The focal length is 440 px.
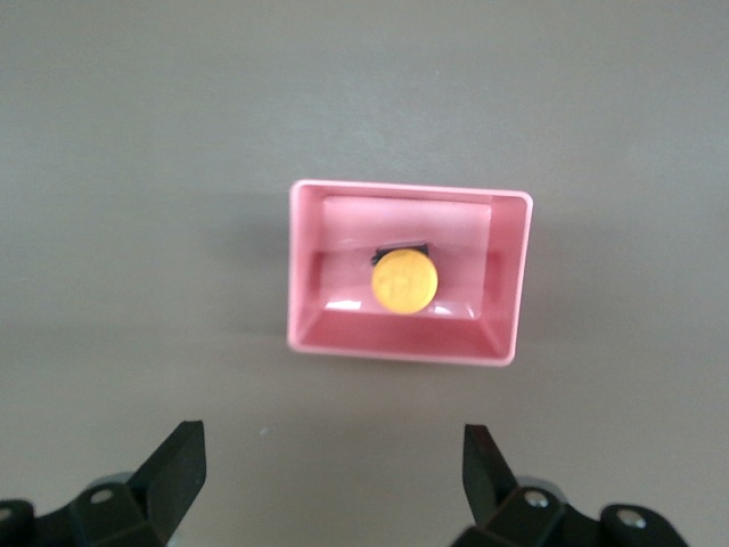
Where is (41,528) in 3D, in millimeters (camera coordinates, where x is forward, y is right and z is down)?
(102, -76, 59)

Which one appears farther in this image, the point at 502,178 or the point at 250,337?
the point at 250,337

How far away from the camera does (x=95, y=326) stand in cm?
37.3

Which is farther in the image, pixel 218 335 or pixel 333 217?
pixel 218 335

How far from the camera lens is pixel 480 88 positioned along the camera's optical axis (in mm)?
322

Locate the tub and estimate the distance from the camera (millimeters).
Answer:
(506, 279), 299 millimeters

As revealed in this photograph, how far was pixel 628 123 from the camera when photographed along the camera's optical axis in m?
0.321

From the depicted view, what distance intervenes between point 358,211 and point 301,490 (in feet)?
0.828

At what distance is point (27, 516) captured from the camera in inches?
3.96

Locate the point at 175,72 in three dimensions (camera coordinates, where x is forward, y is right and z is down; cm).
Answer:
(33.2, -14.5, -15.4)

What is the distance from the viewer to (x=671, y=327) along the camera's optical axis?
34.7 cm

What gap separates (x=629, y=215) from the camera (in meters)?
0.333

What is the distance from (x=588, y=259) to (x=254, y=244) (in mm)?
262

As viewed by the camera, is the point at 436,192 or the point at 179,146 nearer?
the point at 436,192

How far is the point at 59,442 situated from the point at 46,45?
33.5 centimetres

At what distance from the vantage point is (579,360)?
356mm

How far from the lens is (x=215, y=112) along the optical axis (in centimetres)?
33.6

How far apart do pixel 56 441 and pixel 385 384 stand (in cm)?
30.4
